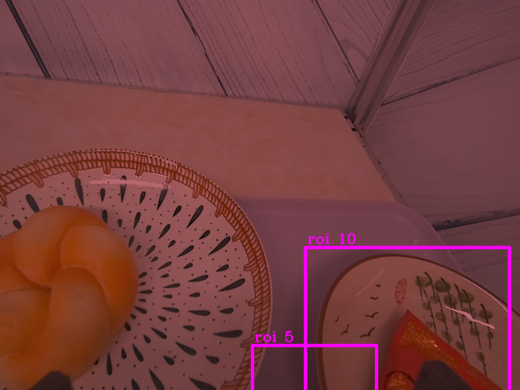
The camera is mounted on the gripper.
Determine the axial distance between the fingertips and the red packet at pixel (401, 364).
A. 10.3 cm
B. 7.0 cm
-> B.
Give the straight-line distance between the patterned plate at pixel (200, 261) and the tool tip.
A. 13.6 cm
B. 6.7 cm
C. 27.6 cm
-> A.
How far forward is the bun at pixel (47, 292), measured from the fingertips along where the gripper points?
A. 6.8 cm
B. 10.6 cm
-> A.
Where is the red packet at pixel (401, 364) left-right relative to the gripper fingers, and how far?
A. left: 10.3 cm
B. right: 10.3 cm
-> B.
